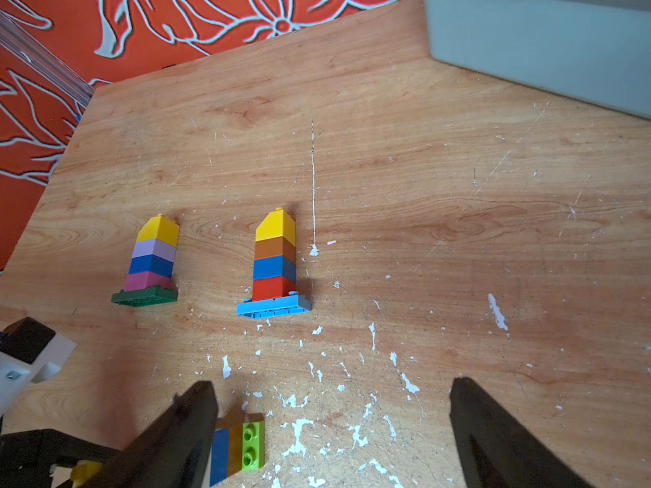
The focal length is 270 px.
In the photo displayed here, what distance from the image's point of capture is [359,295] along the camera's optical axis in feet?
0.870

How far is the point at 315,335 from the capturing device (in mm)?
266

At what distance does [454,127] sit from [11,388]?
17.08 inches

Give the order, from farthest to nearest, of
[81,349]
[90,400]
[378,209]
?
[81,349], [90,400], [378,209]

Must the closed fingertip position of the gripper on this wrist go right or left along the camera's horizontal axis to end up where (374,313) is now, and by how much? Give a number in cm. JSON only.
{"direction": "right", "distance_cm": 4.2}

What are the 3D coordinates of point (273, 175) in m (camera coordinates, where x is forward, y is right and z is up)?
(0.358, -0.068, 0.084)

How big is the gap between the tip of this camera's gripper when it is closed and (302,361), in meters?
0.176

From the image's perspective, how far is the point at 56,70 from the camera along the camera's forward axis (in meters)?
0.597

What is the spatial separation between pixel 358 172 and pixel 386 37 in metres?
0.213

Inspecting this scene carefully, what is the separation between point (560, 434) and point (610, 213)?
167mm

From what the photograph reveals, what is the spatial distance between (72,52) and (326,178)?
0.662m

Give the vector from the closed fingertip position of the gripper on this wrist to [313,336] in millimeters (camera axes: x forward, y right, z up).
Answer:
(170, -14, -34)

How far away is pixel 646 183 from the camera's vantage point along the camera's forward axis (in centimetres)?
21.9

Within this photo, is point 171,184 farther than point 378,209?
Yes

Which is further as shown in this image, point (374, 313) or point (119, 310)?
point (119, 310)

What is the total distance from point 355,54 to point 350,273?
12.05 inches

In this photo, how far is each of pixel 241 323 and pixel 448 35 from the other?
364 millimetres

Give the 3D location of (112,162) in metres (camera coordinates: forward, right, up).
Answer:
(0.495, -0.379, 0.137)

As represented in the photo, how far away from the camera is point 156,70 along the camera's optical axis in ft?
1.871

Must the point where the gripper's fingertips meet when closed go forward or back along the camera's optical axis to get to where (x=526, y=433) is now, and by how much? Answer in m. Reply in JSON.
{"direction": "back", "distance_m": 0.029}

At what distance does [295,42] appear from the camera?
1.469ft

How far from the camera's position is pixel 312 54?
16.62 inches

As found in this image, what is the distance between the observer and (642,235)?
20.8cm

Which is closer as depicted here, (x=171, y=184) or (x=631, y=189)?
(x=631, y=189)

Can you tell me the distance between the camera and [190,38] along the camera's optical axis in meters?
0.522

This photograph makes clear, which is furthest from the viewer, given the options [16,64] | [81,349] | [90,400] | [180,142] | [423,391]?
[16,64]

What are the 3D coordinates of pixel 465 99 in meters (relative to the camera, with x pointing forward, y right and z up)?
(0.304, 0.159, 0.153)
